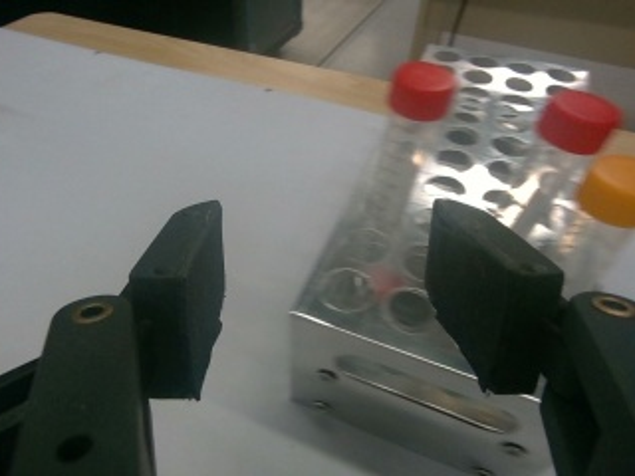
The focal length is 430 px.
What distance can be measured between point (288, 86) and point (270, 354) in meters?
0.31

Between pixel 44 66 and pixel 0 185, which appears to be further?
pixel 44 66

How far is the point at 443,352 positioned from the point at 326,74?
38.8cm

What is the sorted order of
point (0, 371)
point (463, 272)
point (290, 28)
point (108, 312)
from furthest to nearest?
point (290, 28), point (0, 371), point (463, 272), point (108, 312)

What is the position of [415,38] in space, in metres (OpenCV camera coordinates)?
(0.327, -0.668, 1.456)

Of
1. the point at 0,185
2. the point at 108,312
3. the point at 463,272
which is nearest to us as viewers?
the point at 108,312

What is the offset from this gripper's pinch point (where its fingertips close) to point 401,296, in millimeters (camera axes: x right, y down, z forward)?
(27, 15, 44)

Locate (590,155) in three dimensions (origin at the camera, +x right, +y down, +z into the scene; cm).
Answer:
(8.2, -2.5, 13.4)

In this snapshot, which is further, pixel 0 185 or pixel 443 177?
pixel 0 185

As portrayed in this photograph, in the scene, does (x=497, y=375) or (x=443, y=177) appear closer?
(x=497, y=375)

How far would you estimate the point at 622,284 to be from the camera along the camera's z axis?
0.858 feet

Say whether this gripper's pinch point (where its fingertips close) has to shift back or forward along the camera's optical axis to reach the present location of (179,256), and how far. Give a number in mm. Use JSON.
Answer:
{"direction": "back", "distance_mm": 35}

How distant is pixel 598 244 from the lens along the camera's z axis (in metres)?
0.13

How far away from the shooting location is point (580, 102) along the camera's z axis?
0.13 meters

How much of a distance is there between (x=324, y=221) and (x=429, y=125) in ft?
0.47

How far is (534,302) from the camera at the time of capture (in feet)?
0.25

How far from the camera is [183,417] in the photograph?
0.632ft

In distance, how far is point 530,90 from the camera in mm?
265

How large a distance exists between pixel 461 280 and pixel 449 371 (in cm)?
5.9

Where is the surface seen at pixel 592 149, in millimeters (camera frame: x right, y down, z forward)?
(81, -26, 132)

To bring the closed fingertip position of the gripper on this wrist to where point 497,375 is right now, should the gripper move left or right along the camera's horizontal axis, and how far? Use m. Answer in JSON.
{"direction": "right", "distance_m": 0.030}

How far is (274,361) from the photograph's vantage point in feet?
0.70

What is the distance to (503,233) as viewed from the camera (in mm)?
88

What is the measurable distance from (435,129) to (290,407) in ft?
0.45

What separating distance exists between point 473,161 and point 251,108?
221mm

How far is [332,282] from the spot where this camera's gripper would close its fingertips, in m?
0.05

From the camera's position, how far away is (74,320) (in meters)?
0.07
